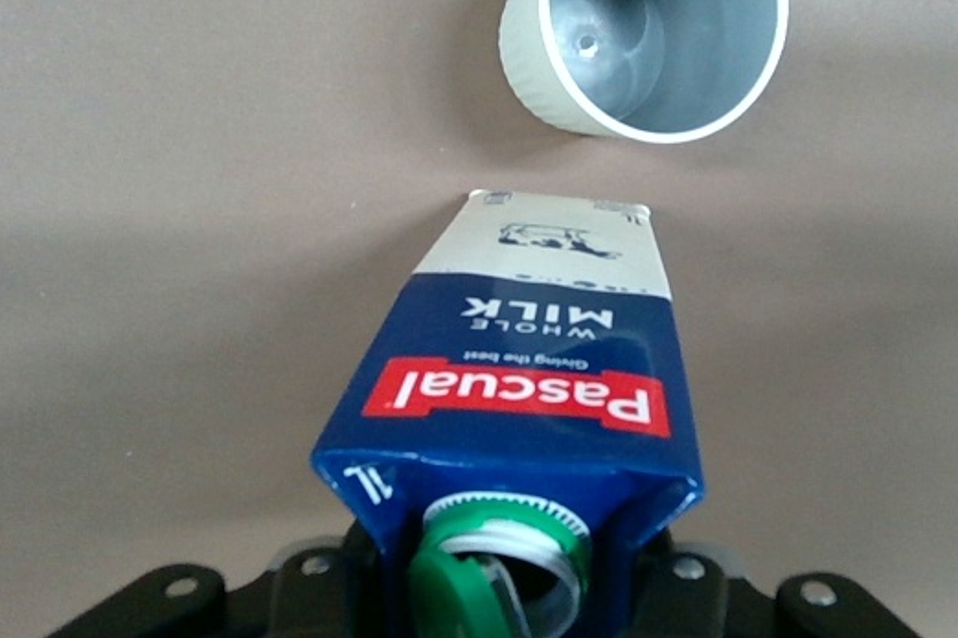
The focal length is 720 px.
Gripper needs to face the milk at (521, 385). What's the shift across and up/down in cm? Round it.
Shift 0 centimetres to the right and 4 centimetres up.
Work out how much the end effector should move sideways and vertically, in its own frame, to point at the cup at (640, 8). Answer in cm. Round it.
The in-plane displacement from the gripper axis to the cup at (640, 8) amounts to 4 centimetres to the right and 16 centimetres up.
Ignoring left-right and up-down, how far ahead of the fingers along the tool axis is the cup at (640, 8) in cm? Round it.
Roughly 15 centimetres ahead of the tips.
